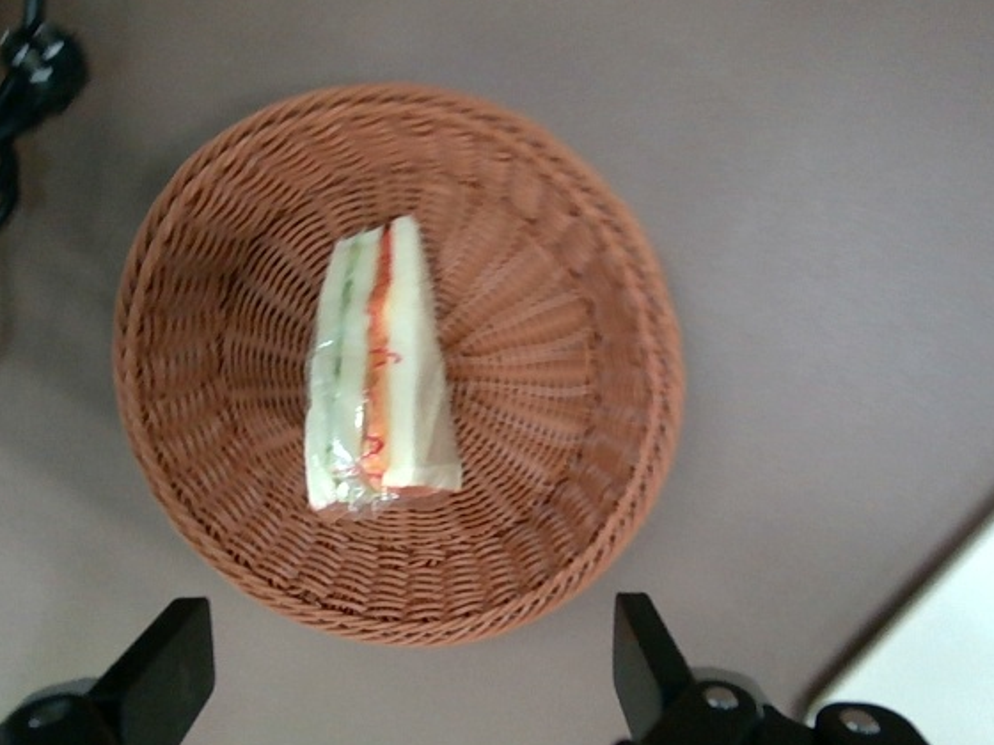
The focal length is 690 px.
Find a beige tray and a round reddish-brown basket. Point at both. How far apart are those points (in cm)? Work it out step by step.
Beige tray: at (977, 657), depth ~ 40.8 cm
Round reddish-brown basket: at (604, 302), depth ~ 35.8 cm
Gap across the image ~ 30.9 cm
Depth gap = 40.8 - 35.8 = 5.0 cm
Distance = sqrt(gap across the image**2 + depth gap**2) = sqrt(30.9**2 + 5.0**2) = 31.3 cm
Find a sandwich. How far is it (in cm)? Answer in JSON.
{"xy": [377, 373], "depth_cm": 30.0}
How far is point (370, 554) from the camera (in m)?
0.415
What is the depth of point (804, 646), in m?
0.422
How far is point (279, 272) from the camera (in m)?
0.382
